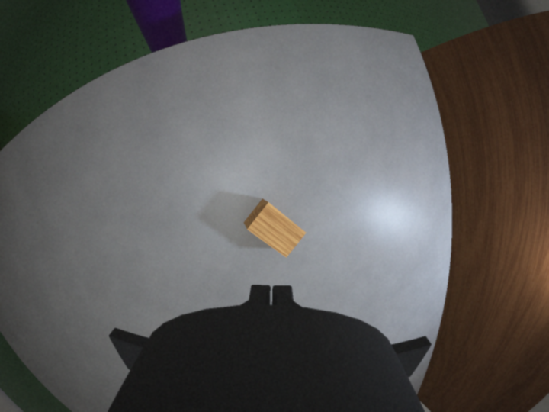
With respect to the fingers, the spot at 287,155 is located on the right.
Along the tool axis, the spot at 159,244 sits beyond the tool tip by 10.5 cm.
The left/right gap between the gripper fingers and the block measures 0.1 cm to the right.
